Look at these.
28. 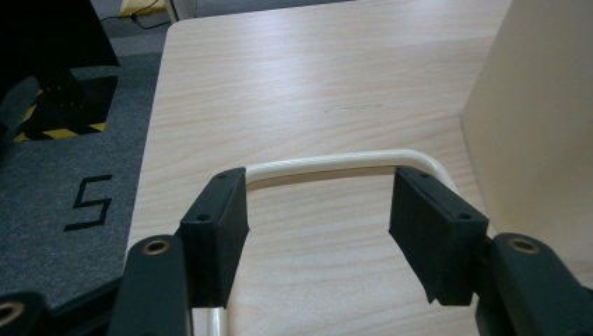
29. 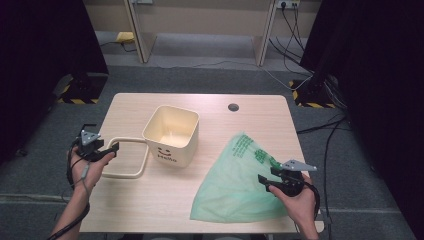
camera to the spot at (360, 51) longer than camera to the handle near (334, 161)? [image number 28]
yes
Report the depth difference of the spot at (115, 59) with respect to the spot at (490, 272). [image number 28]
1142 mm
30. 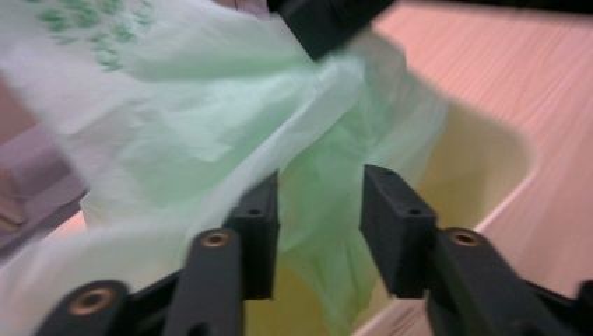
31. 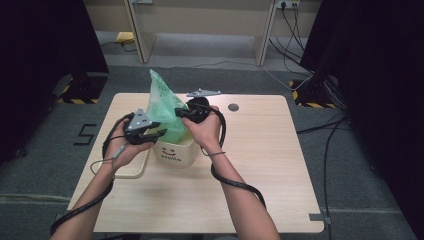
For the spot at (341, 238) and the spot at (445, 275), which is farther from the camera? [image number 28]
the spot at (341, 238)
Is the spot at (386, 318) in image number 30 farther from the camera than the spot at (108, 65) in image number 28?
no
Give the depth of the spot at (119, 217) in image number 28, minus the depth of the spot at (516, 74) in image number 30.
559 mm
